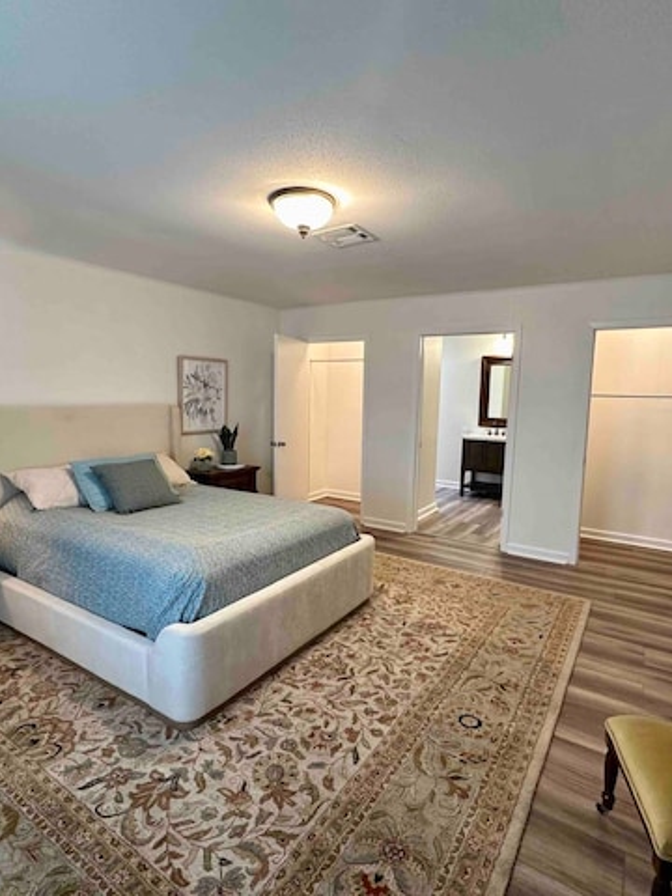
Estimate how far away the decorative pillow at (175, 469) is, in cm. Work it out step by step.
Edges: (160, 453), (184, 486)
Physical size ≈ 32.6 cm
Size in pixels = sqrt((184 - 160)^2 + (486 - 453)^2) = 41 px
Focal length ≈ 480 px
Depth = focal length * physical size / size in pixels = 480 * 32.6 / 41 = 381.7 cm
